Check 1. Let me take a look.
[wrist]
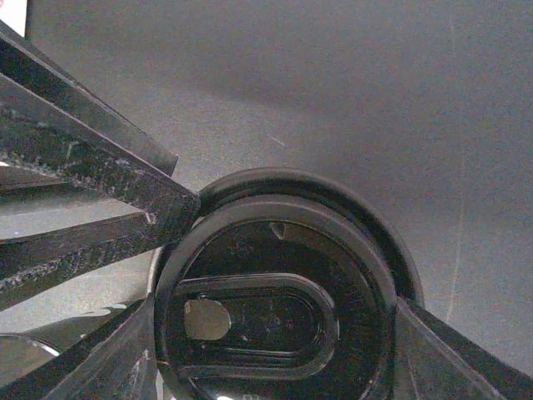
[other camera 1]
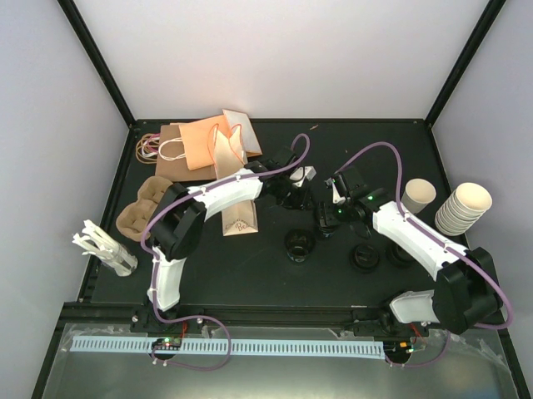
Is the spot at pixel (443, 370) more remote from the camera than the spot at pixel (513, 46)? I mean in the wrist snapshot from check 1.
no
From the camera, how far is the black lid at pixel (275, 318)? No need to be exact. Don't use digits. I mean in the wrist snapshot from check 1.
nine centimetres
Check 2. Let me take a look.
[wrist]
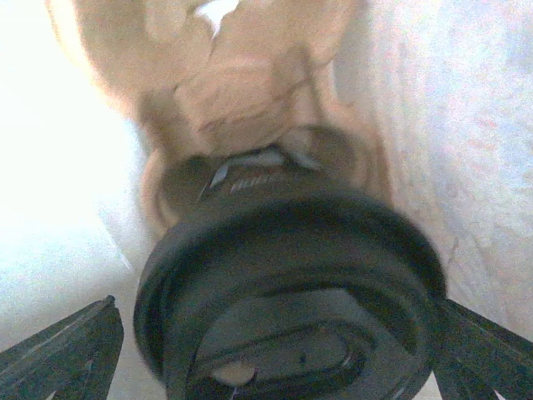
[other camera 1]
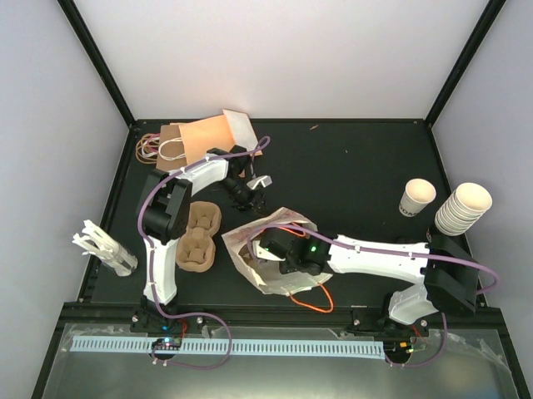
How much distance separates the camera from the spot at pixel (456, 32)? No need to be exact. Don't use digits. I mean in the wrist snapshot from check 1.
eighteen centimetres
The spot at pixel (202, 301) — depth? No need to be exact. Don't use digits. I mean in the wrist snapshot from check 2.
eight centimetres
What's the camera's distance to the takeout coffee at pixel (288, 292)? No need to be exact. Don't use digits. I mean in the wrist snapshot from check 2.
eight centimetres
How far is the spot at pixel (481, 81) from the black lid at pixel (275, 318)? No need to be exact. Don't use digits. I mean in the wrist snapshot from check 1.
seventeen centimetres
